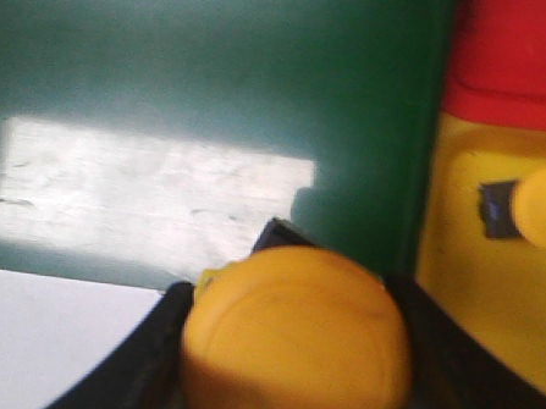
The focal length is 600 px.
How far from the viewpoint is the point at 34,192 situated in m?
0.279

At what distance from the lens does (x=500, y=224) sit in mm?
288

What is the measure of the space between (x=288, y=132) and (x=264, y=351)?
18.4 cm

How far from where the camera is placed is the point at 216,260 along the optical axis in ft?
0.887

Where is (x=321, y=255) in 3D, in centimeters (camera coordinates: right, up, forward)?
(0.8, -0.8, 10.1)

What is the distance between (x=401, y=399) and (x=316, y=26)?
0.669 feet

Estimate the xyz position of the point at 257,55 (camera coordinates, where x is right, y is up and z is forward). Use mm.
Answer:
(-7, 67, 267)

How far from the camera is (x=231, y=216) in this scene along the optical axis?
0.885 ft

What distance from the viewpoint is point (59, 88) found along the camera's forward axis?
277 millimetres

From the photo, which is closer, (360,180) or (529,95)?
(360,180)

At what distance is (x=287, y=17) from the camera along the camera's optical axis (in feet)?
0.871

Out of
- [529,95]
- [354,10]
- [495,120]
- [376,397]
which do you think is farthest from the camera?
[529,95]

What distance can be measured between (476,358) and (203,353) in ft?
0.128

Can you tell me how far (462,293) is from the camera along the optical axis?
0.325 metres

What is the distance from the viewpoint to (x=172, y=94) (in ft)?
0.892

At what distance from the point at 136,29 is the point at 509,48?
19.6cm

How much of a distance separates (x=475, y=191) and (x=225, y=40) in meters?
0.156

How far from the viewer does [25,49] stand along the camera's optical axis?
0.914 ft

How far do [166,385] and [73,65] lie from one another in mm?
223

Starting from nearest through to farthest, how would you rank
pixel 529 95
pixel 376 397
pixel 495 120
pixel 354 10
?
pixel 376 397 → pixel 354 10 → pixel 495 120 → pixel 529 95

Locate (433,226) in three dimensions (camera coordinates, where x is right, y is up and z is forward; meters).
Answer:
(0.086, -0.012, 0.322)

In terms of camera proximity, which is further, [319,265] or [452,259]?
[452,259]

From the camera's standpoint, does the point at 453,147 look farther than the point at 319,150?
Yes
